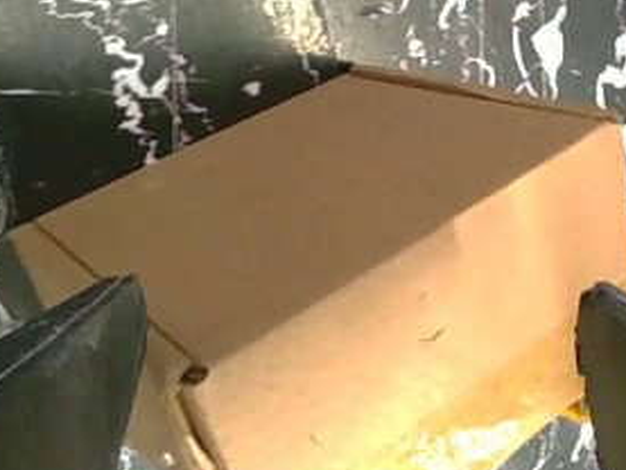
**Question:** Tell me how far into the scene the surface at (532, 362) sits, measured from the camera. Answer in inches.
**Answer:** 7.4 in.

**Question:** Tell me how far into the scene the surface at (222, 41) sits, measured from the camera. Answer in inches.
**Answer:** 9.6 in.

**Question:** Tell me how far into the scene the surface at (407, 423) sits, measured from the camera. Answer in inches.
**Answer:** 6.8 in.

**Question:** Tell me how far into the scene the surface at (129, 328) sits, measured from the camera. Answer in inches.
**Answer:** 5.7 in.

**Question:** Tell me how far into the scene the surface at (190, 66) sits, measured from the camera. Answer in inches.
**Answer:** 9.4 in.

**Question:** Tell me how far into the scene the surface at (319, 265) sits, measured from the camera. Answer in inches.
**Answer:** 6.6 in.

